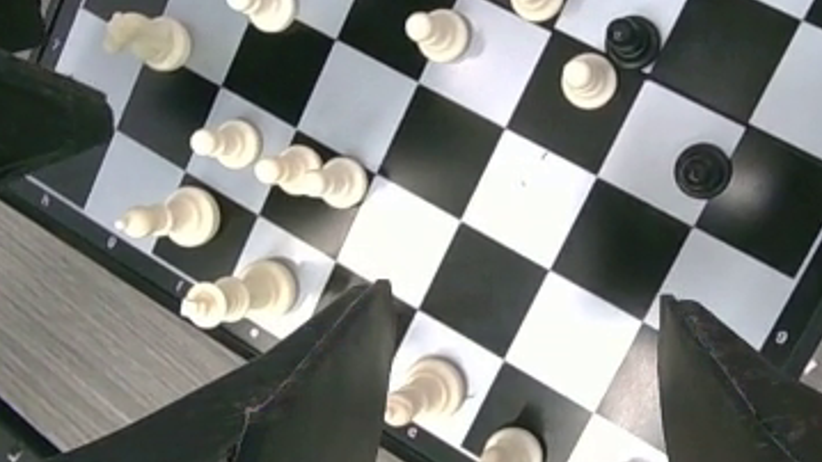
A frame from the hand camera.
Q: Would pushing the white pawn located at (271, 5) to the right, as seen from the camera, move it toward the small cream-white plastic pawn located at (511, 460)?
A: Yes.
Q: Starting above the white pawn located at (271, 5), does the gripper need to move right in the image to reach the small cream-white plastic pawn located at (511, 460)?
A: Yes.
